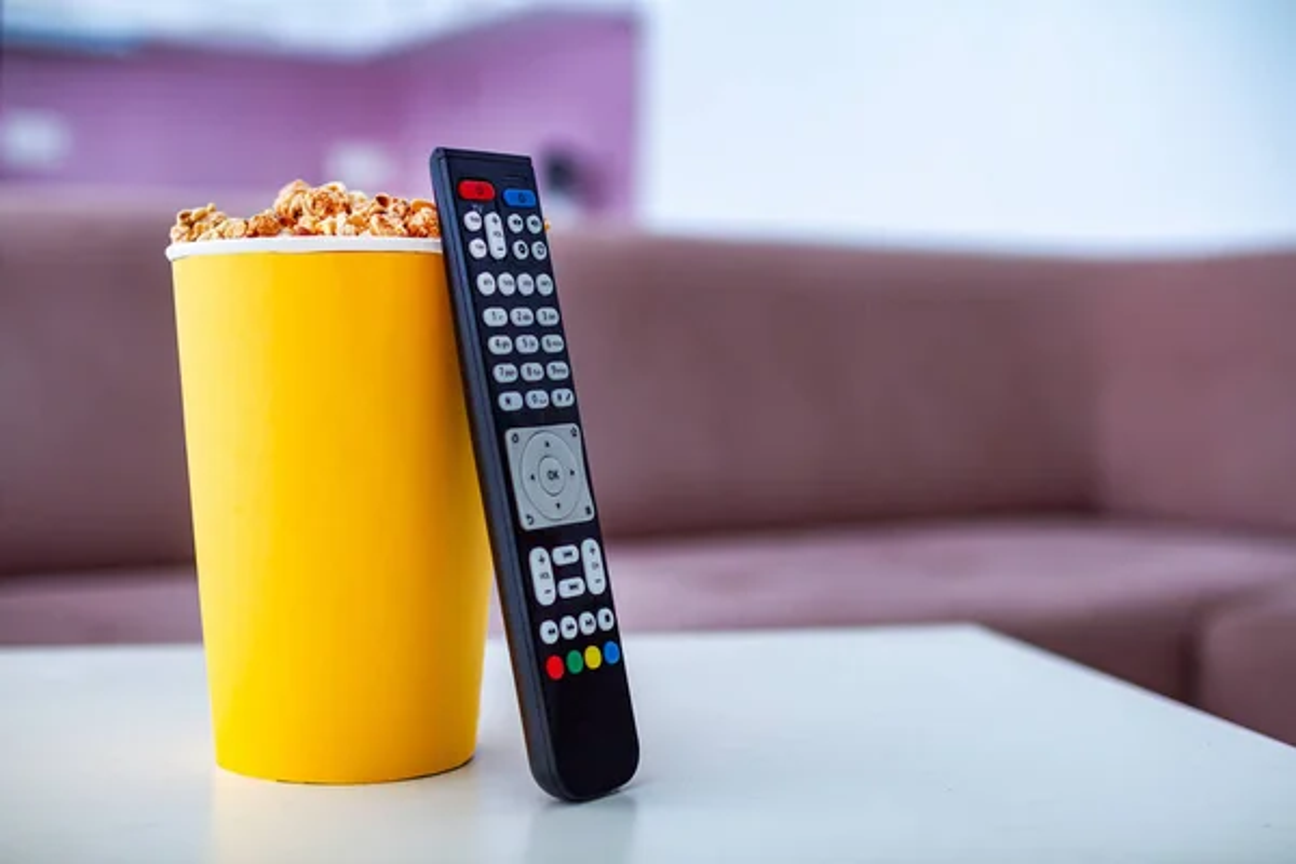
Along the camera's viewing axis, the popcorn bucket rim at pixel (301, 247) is 73.6 centimeters out.
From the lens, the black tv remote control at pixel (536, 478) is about 74.5 centimeters away.
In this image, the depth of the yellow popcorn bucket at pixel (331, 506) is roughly 74.2 centimeters.
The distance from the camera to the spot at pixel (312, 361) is 73.8 centimeters.
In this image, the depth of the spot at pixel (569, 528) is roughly 75.5 centimeters.
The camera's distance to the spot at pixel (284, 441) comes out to 74.3 centimeters.
